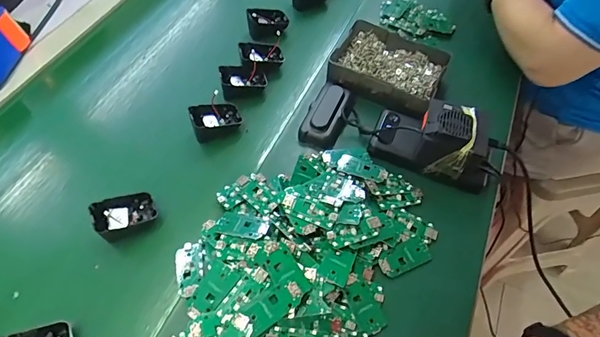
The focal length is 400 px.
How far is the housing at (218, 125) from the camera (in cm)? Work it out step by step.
Opposite edges: (190, 121), (242, 121)
True size ≈ 7.2 cm
Apparent size = 242 - 190 = 52 px
Depth = focal length * true size / apparent size = 400 * 7.2 / 52 = 55.4 cm
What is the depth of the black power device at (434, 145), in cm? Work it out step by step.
Opposite edges: (376, 125), (490, 165)
True size ≈ 15.4 cm
Apparent size = sqrt((490 - 376)^2 + (165 - 125)^2) = 121 px
Depth = focal length * true size / apparent size = 400 * 15.4 / 121 = 50.9 cm
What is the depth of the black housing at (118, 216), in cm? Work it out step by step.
Opposite edges: (92, 225), (155, 206)
True size ≈ 7.8 cm
Apparent size = sqrt((155 - 92)^2 + (225 - 206)^2) = 66 px
Depth = focal length * true size / apparent size = 400 * 7.8 / 66 = 47.3 cm
